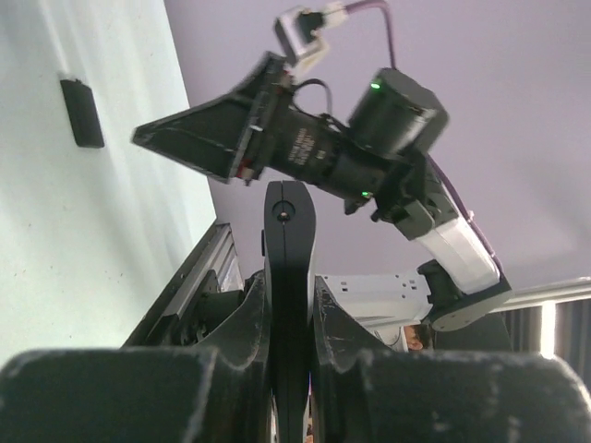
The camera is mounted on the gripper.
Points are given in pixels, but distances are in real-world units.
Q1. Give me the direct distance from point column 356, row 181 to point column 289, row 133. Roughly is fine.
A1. approx 3 inches

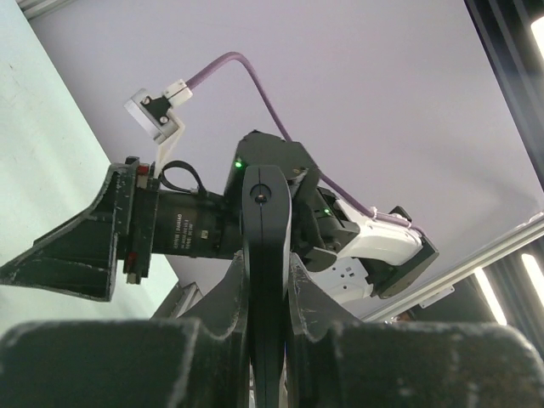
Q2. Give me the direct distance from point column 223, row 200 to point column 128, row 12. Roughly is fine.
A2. approx 28 inches

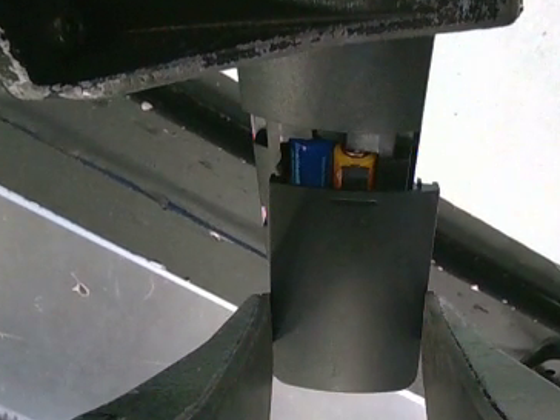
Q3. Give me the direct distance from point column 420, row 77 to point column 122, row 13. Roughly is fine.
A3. approx 2 inches

